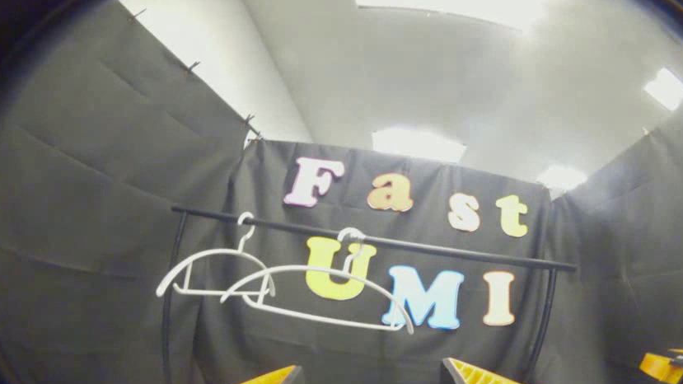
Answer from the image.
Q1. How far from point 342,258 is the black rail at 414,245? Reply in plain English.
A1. Straight line: 79.9 centimetres.

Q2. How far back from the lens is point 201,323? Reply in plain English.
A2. Looks like 99.2 centimetres.

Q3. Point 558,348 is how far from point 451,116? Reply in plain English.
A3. Just about 283.0 centimetres.

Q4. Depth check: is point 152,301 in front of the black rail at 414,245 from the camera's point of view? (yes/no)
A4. no

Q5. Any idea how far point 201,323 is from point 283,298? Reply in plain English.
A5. roughly 45.6 centimetres

